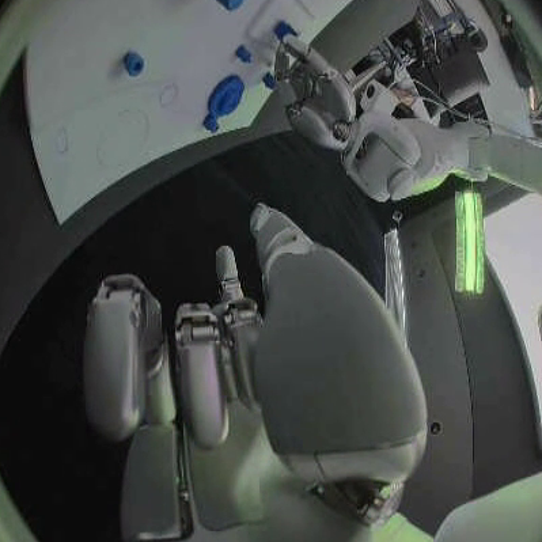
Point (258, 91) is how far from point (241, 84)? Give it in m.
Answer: 0.092 metres
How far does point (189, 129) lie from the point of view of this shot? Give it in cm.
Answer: Its depth is about 23.3 centimetres.
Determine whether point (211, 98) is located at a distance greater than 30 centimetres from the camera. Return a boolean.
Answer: false
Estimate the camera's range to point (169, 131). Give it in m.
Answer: It's about 0.199 metres away.
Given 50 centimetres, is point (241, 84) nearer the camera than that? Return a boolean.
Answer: true
